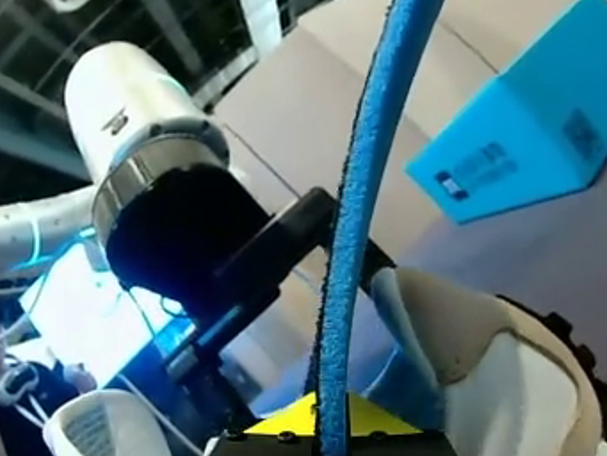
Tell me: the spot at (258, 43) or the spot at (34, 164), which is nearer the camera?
The spot at (34, 164)
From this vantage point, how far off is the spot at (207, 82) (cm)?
567 centimeters
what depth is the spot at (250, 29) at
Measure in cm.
507 centimeters
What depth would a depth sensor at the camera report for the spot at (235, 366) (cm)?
209 centimeters
